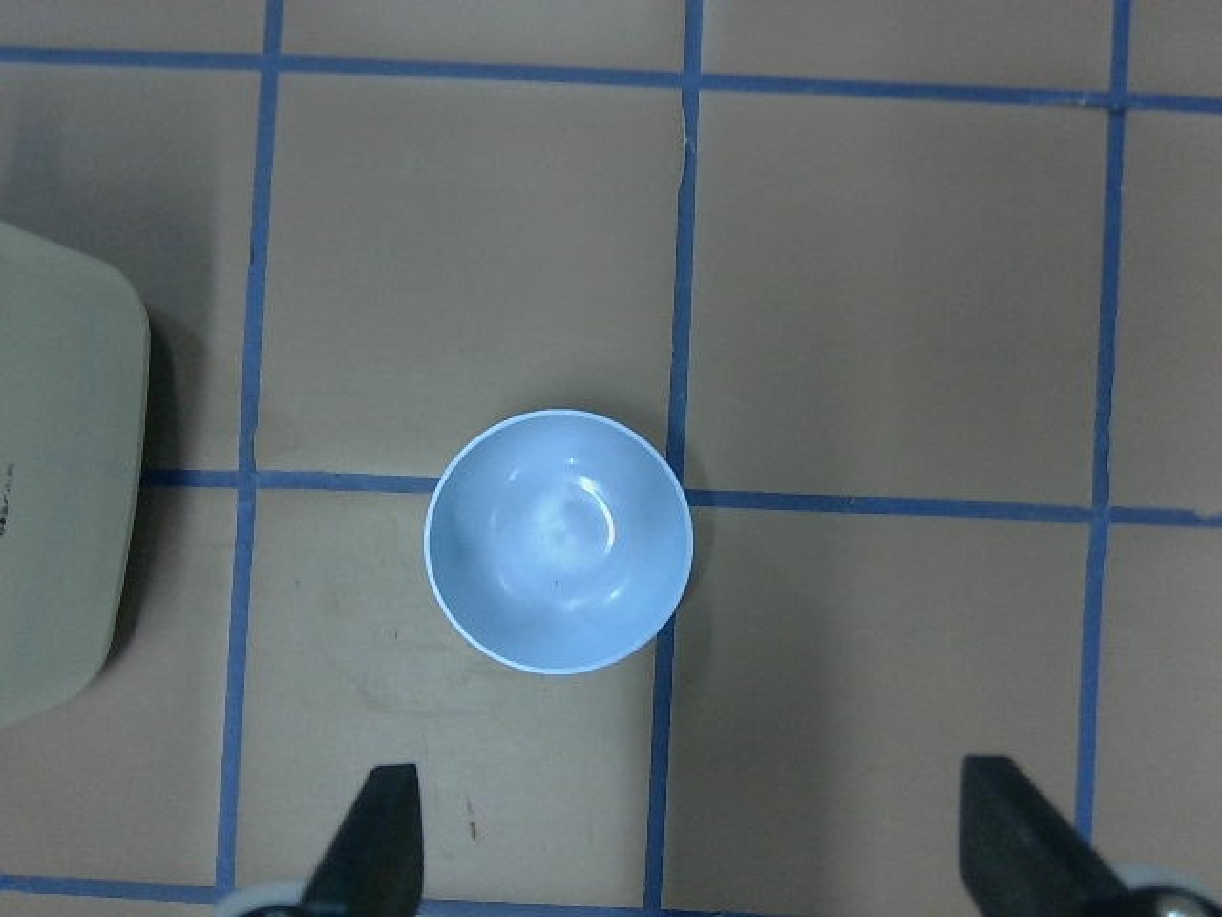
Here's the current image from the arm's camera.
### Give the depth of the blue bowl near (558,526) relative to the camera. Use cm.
49.0 cm

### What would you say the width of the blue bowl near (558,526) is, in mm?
138 mm

